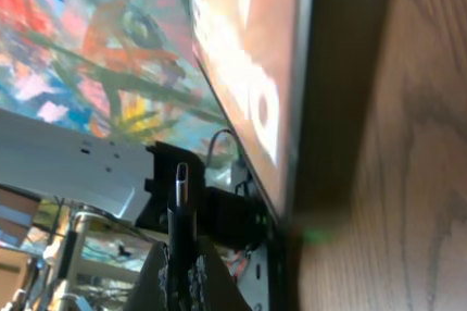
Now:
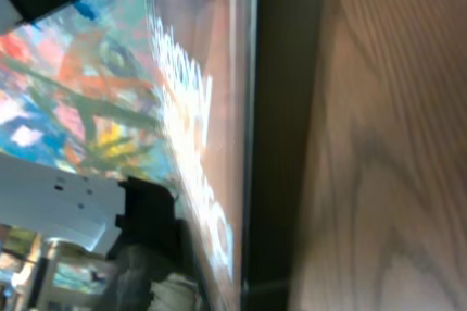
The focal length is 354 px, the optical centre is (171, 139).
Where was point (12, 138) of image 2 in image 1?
[39, 114]
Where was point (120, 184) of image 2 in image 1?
[147, 149]
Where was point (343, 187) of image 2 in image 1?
[392, 150]
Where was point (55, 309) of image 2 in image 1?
[85, 281]
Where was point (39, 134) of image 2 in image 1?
[65, 109]
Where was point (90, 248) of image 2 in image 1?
[119, 215]
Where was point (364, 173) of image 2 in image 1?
[417, 133]
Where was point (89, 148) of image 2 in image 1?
[114, 123]
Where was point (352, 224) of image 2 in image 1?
[402, 189]
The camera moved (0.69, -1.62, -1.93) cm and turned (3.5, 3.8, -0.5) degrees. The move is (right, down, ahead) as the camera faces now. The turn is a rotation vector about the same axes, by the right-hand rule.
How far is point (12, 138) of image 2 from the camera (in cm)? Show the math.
Match in image 1: (39, 114)
Lens distortion: small
With the camera's turn undone = (39, 114) rotated by (-3.5, -3.8, 0.5) degrees = (12, 134)
Parallax in y = 134 - 138 = -4 px, too small to triangulate
Depth by eye: about 126.5 cm
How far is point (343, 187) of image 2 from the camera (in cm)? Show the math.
Match in image 1: (392, 150)
Lens distortion: small
With the camera's turn undone = (392, 150) rotated by (-3.5, -3.8, 0.5) degrees = (361, 173)
Parallax in x = 361 - 343 = 18 px
Pixels from centre = 361 - 171 = 190 px
Depth = (focal length * move right - pixels from centre * move ahead) / parallax = (354 * 0.69 - 190 * (-1.93)) / 18 = (244.26 - (-366.7)) / 18 = 610.96 / 18 = 33.9 cm
